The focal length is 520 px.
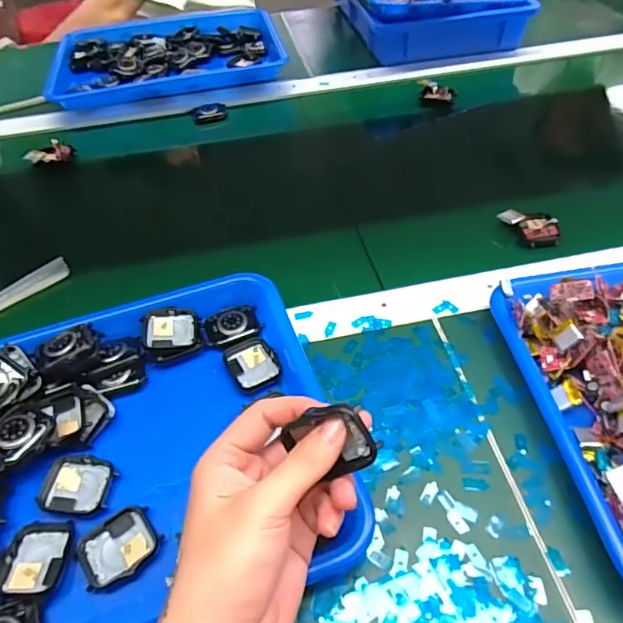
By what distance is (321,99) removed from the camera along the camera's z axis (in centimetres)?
79.5

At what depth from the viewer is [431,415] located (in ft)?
1.246

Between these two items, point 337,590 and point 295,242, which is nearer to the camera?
point 337,590

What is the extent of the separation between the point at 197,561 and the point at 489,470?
0.212 meters

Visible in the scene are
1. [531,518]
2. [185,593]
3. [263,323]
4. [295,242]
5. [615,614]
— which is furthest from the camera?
[295,242]

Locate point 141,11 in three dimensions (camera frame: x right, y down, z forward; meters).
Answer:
(-0.325, -0.574, 0.985)

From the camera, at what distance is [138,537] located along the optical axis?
1.082 ft

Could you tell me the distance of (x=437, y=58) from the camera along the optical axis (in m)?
0.757

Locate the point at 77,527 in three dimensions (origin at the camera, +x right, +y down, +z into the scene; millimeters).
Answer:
(-151, 139, 334)

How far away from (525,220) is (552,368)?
0.188 metres

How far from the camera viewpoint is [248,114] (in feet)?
2.367

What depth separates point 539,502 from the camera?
0.339 meters

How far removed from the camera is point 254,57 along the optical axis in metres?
0.719

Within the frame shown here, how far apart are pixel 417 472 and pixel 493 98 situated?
68.5 centimetres

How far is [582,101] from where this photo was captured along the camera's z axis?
1242 millimetres

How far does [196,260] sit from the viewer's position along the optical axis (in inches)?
53.48

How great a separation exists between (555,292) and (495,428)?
0.117 m

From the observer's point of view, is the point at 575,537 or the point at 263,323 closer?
the point at 575,537

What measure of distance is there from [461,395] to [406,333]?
2.77 inches

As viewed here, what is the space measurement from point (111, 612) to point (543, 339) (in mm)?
349

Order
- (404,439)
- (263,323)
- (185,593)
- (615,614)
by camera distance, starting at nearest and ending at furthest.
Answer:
(185,593) → (615,614) → (404,439) → (263,323)

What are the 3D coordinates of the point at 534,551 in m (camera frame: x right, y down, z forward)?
(0.138, 0.149, 0.320)

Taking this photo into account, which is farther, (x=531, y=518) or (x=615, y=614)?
(x=531, y=518)
